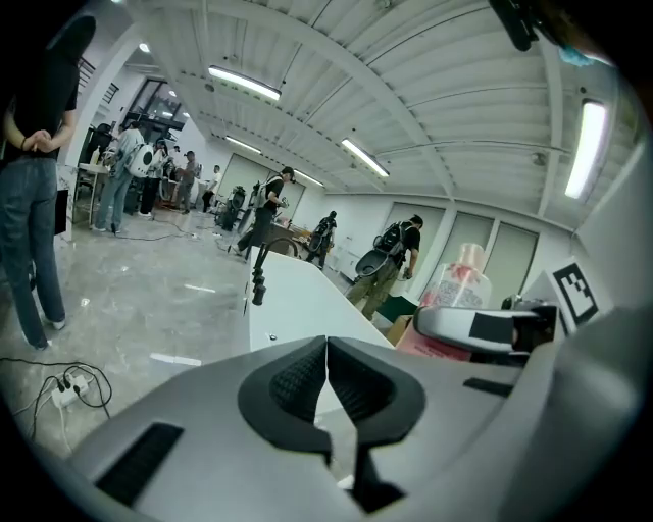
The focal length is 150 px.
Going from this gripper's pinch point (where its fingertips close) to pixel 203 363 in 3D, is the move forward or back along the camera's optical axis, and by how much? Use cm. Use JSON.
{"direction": "forward", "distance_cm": 59.8}

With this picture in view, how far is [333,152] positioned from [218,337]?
3951mm

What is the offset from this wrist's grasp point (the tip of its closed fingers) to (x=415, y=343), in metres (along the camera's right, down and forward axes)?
(0.067, 0.017, 0.001)

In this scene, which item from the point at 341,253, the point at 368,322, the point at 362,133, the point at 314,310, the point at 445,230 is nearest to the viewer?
the point at 314,310

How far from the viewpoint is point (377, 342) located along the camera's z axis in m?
0.773

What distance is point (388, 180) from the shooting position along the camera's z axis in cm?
376.4

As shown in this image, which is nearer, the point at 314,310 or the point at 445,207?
the point at 314,310

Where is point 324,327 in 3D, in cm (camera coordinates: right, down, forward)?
(-1.1, 33.6, 73.2)

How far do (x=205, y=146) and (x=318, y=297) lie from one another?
6.429 metres

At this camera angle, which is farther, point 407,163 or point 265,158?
point 265,158

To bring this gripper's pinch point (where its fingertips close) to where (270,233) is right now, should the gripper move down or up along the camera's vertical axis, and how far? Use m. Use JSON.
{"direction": "up", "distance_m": 0.522}

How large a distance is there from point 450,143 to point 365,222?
3.322 meters

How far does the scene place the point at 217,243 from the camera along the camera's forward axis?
8.798ft

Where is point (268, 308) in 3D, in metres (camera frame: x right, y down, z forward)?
(-0.273, 0.224, 0.679)

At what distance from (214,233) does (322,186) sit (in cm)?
410.2

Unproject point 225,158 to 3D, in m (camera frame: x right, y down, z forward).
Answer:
(-3.541, -3.592, 4.236)

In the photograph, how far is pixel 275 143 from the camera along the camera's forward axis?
4001 mm

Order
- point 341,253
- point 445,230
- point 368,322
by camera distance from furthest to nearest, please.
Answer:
point 341,253 > point 445,230 > point 368,322

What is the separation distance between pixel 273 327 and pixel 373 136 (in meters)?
3.295

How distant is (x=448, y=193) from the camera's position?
8.244ft

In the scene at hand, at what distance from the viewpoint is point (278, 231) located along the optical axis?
2.624 metres

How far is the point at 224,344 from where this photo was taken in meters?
0.936

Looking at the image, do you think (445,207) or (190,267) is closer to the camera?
(190,267)

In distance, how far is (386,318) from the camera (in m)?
2.767

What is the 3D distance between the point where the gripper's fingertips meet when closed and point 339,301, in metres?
1.049

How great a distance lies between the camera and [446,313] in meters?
0.095

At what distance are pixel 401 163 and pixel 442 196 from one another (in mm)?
1140
